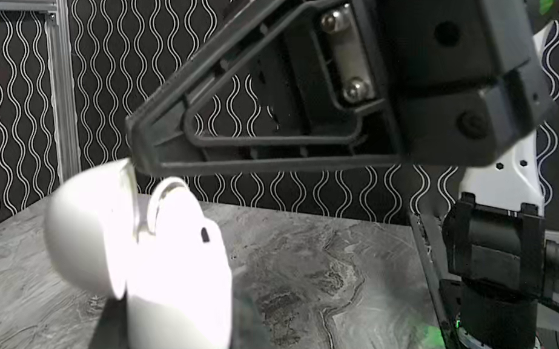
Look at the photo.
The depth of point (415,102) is 0.131 metres.
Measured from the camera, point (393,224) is 0.827 metres away.
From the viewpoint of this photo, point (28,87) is 0.772 metres away.
